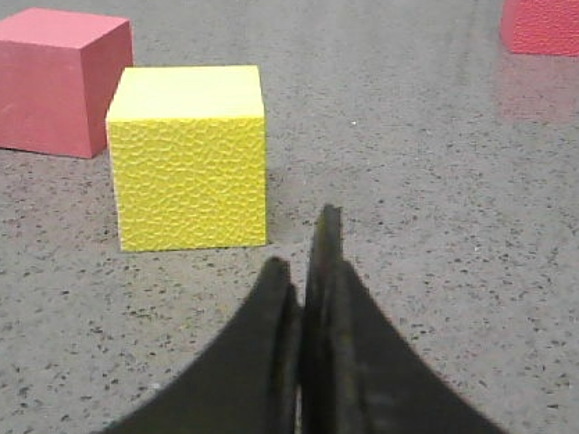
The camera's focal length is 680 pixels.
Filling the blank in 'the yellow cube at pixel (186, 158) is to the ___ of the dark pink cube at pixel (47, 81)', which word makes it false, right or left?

left

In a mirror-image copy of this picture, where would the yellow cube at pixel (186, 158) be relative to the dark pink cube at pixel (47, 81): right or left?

left

